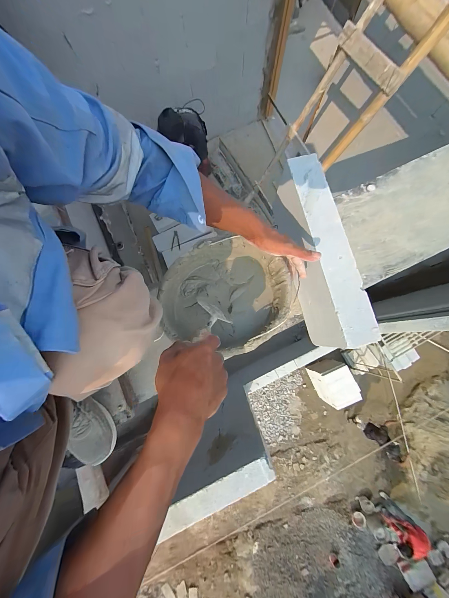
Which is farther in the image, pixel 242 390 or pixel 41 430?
pixel 242 390

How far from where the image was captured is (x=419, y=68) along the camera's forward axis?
107.5cm

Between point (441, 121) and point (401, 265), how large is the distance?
1.358 meters

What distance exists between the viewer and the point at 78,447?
1.633 ft

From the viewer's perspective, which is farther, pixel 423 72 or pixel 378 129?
pixel 378 129

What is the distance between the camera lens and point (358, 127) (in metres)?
1.110

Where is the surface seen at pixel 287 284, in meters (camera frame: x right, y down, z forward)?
(0.136, -0.032, 0.474)

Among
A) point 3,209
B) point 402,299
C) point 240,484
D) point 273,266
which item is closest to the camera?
point 3,209

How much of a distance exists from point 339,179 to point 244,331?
6.882 ft

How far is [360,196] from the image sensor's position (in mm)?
699

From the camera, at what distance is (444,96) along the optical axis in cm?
116.7

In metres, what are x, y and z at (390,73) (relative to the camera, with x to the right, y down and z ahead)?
(0.705, -0.959, 0.933)

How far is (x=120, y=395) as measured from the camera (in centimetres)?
56.6

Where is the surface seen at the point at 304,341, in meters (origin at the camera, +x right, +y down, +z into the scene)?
(0.850, 0.455, 2.321)

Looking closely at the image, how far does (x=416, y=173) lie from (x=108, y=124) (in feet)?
2.949

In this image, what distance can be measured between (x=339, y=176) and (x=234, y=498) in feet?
7.767

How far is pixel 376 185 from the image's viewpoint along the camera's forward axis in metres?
0.703

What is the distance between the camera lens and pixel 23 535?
23.1cm

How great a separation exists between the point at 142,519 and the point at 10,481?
0.529 feet

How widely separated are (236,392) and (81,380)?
149.7cm

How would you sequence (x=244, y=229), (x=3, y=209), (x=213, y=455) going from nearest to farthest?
(x=3, y=209) < (x=244, y=229) < (x=213, y=455)

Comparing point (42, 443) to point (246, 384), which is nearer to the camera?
point (42, 443)

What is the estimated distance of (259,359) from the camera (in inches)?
93.35
